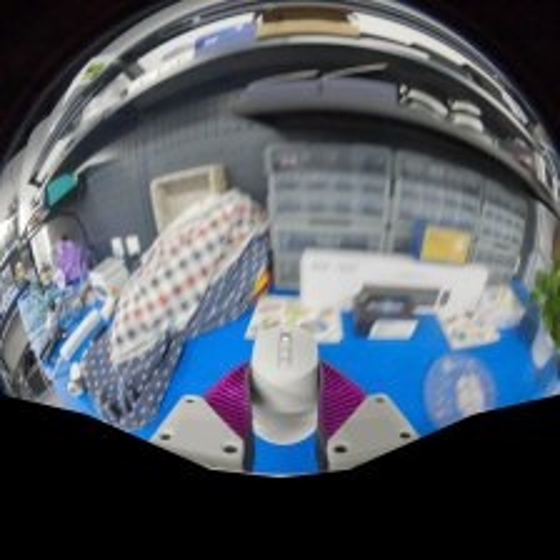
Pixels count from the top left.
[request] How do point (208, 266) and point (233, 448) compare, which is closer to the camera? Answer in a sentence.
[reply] Point (233, 448) is nearer the lens.
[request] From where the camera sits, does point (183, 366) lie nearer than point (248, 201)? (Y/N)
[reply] Y
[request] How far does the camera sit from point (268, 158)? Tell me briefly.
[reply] Looks like 43.3 cm.
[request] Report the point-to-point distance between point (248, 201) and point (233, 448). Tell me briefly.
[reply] Somewhere around 55.7 cm.
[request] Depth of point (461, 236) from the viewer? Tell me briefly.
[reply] Roughly 36.0 cm from the viewpoint.
